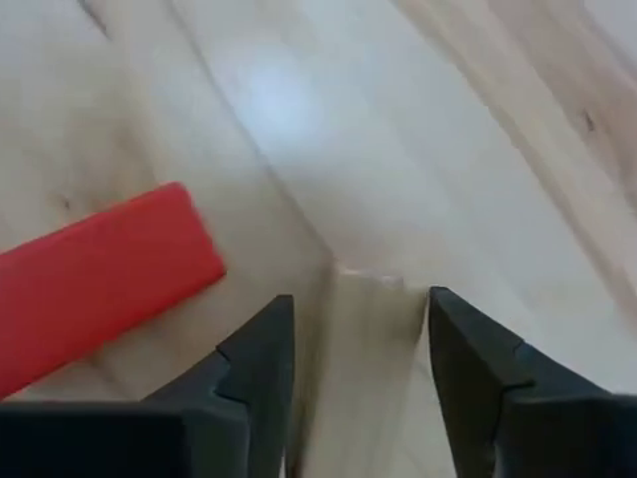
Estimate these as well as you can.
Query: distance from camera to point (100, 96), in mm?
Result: 110 millimeters or so.
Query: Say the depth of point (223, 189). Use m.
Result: I'd estimate 0.114 meters.
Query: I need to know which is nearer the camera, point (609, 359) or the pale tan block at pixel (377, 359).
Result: The pale tan block at pixel (377, 359), it seems.
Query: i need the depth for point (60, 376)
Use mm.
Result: About 112 millimeters.
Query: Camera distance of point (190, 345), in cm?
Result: Point (190, 345) sits about 11.5 centimeters away.
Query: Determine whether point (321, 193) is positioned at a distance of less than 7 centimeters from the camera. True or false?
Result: false
